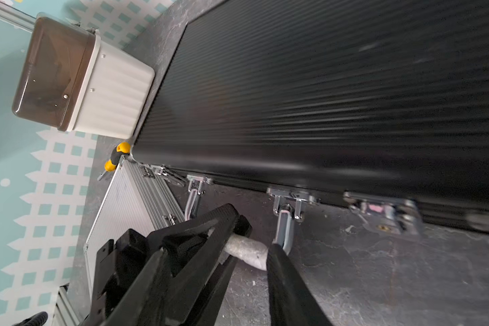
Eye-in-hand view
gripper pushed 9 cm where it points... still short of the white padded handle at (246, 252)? No.
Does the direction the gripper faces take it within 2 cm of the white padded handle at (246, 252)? No.
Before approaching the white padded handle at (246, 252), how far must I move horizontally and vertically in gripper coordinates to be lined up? Right: 2.1 cm and down: 4.1 cm.
